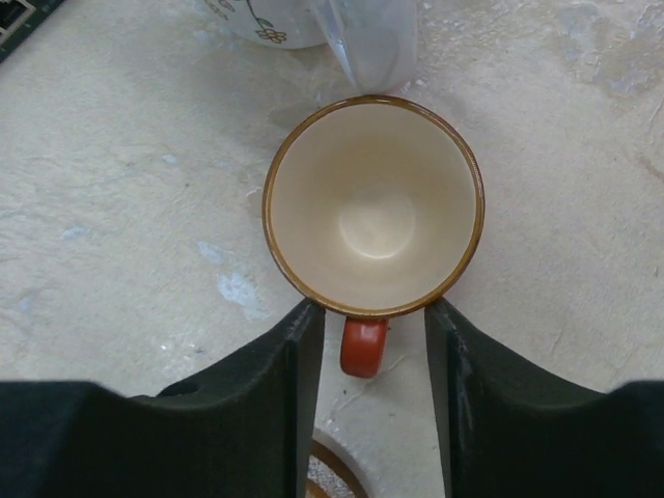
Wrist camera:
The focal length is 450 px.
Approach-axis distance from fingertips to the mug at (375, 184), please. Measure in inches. I'd say 1.1 inches.
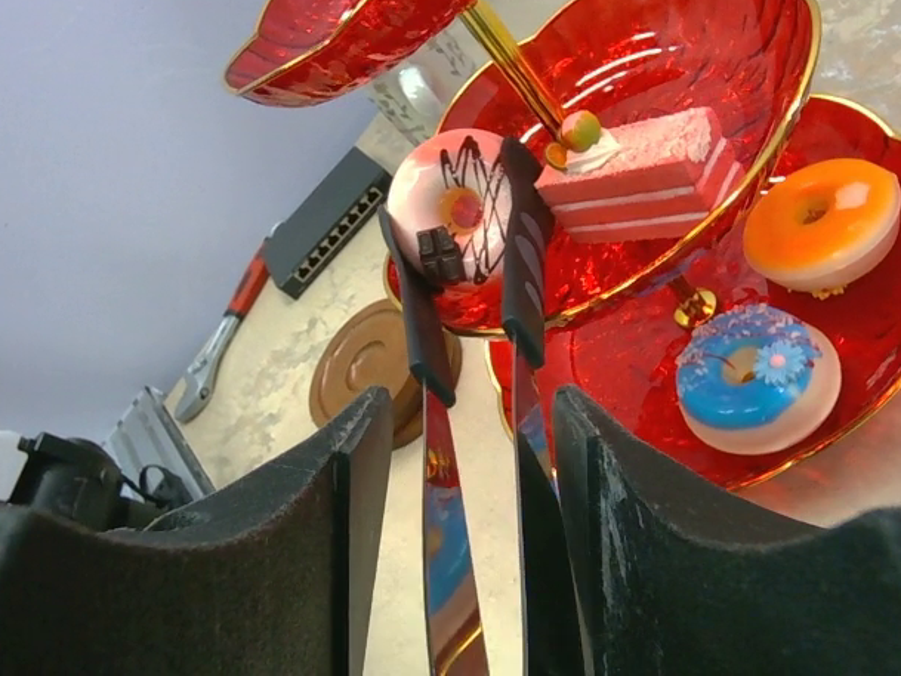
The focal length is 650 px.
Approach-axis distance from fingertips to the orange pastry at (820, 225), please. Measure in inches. I'd say 4.1 inches.
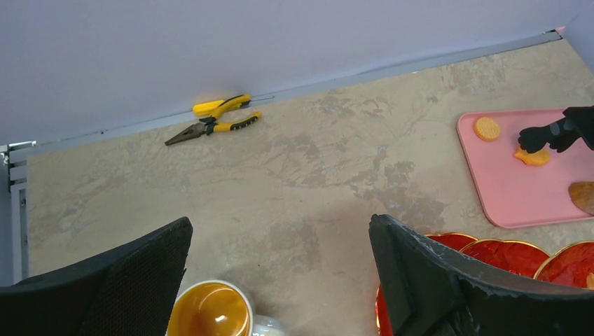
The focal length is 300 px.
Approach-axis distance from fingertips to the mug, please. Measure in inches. I'd say 2.0 inches.
